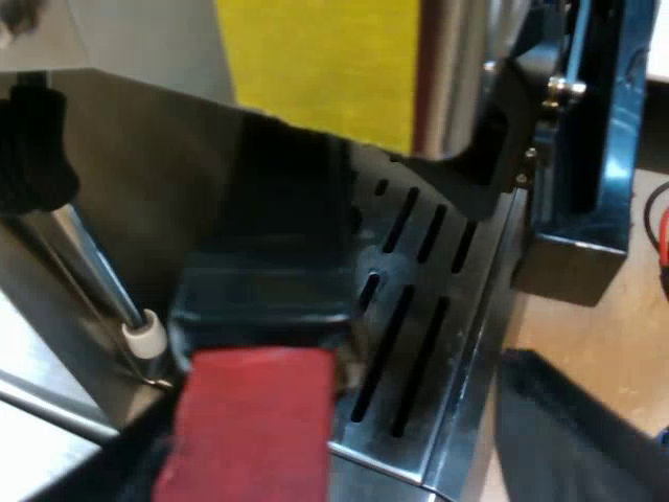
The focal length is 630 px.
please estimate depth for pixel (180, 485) 75 mm
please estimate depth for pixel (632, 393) 302 mm
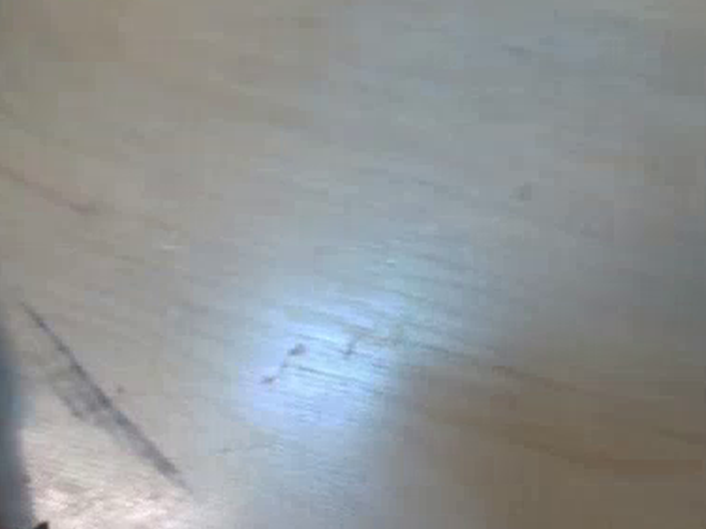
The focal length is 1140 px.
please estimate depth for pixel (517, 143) 287 mm
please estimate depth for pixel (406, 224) 290 mm
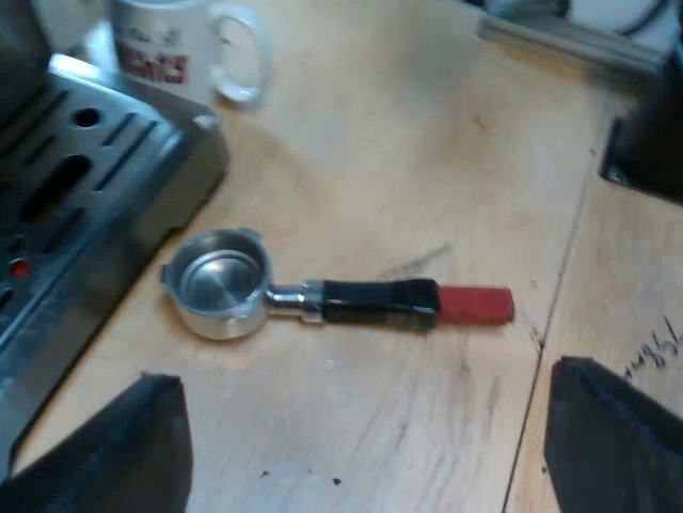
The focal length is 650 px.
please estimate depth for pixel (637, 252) 466 mm
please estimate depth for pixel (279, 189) 467 mm
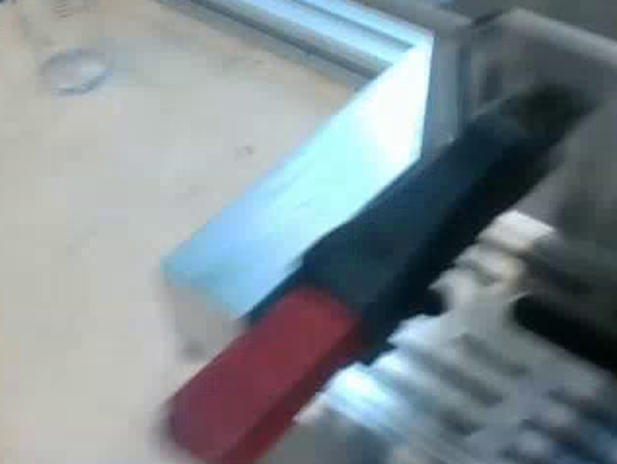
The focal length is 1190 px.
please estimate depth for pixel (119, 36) 714 mm
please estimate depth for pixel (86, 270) 576 mm
